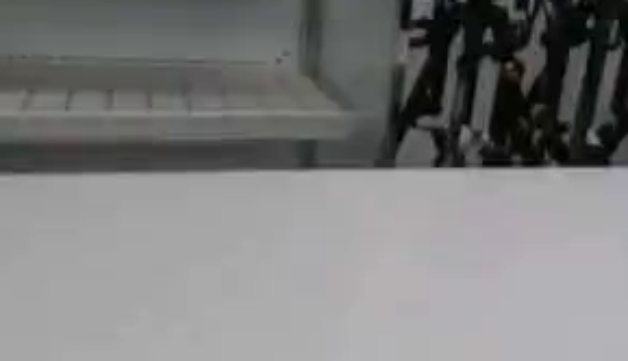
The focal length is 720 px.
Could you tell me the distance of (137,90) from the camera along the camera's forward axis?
1.15 m

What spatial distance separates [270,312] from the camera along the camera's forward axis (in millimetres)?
390

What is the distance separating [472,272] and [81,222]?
0.26 metres

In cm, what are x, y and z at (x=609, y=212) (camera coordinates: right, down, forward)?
(23.9, 2.6, 58.8)

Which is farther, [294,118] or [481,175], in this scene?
[294,118]

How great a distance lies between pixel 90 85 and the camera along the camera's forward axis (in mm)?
1150

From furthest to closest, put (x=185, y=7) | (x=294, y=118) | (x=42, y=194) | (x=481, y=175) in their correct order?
1. (x=185, y=7)
2. (x=294, y=118)
3. (x=481, y=175)
4. (x=42, y=194)

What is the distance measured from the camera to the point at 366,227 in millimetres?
515

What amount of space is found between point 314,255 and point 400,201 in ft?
0.44

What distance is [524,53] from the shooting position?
1.16m

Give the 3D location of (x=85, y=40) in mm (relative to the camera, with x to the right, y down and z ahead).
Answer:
(-413, -251, 1316)

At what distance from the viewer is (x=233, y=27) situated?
1.38 meters

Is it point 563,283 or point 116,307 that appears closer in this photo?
point 116,307

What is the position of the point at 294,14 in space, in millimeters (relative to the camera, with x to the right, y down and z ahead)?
(-38, -309, 1390)

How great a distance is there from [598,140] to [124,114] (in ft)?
3.07

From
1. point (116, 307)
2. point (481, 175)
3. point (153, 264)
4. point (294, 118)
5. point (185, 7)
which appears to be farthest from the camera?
point (185, 7)

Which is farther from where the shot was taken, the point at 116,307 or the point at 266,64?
the point at 266,64

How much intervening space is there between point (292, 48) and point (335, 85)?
0.24 metres

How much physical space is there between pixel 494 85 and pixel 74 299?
92.0cm

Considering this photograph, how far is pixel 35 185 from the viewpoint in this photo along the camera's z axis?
54.7 centimetres

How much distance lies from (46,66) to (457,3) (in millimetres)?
719

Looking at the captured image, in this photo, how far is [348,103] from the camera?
1.13m

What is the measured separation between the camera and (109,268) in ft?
1.39
